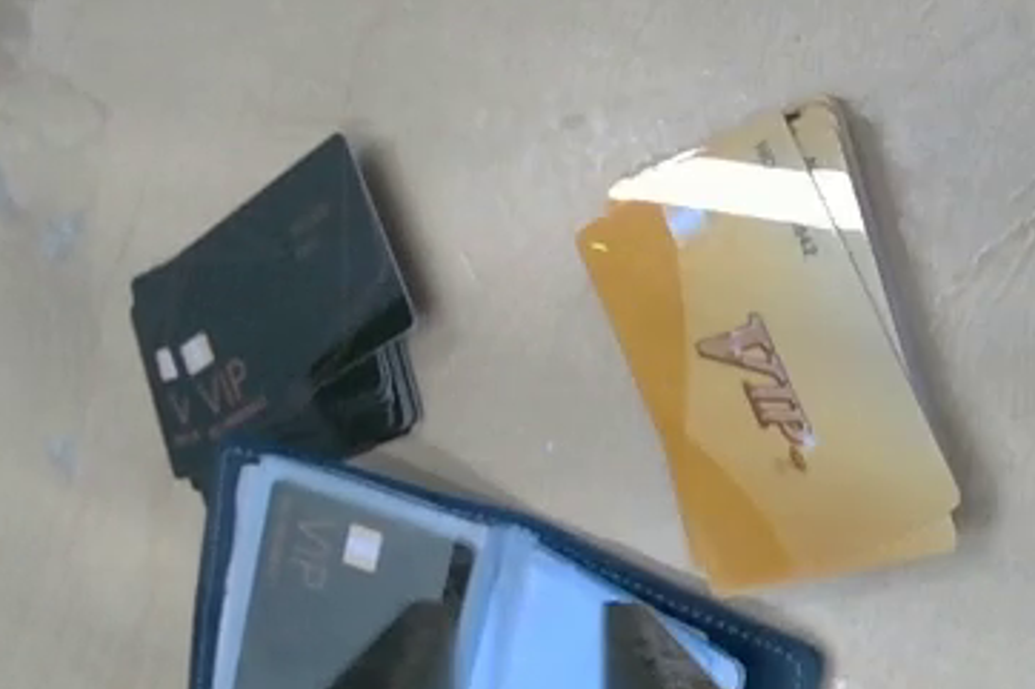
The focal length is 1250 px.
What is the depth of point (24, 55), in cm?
39.2
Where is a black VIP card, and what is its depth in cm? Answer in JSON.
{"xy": [270, 313], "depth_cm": 32.6}
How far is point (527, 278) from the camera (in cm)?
29.5
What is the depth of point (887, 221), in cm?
24.6
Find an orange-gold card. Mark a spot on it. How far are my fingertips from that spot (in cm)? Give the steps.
Where the fingertips would meet: at (524, 637), depth ≈ 14.8 cm
Orange-gold card: at (807, 470), depth ≈ 24.8 cm
Forward = object depth − fingertip depth = 24.8 − 14.8 = 10.0 cm
Right of the fingertips ≈ 5.5 cm
Down from the fingertips ≈ -1.6 cm
Straight-line distance = √(forward² + right² + down²) = √(10.0² + 5.5² + (-1.6)²) = 11.5 cm
